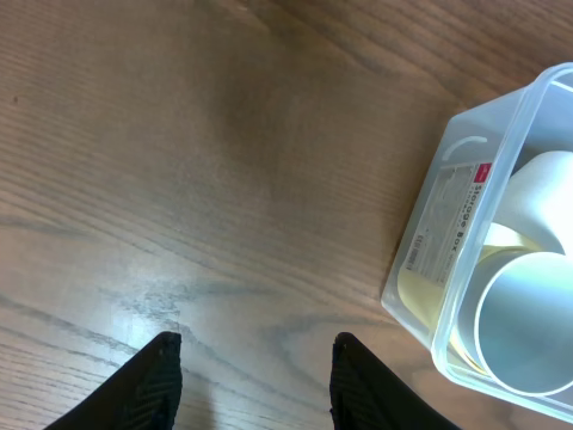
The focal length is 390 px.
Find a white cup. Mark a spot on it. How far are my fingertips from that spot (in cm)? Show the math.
Where the fingertips would meet: at (245, 356), depth ≈ 9.5 cm
White cup: at (531, 309), depth ≈ 22.1 cm
Forward = object depth - fingertip depth = 22.1 - 9.5 = 12.6 cm
Right of the fingertips ≈ 16.3 cm
Down from the fingertips ≈ 1.9 cm
Straight-line distance = √(forward² + right² + down²) = √(12.6² + 16.3² + 1.9²) = 20.7 cm
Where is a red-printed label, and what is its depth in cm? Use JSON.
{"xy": [484, 167], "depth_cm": 22.1}
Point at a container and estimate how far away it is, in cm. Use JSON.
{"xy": [564, 114], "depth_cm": 23.2}
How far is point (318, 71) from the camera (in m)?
0.288
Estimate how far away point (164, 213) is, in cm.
28.5
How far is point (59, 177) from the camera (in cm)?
27.5
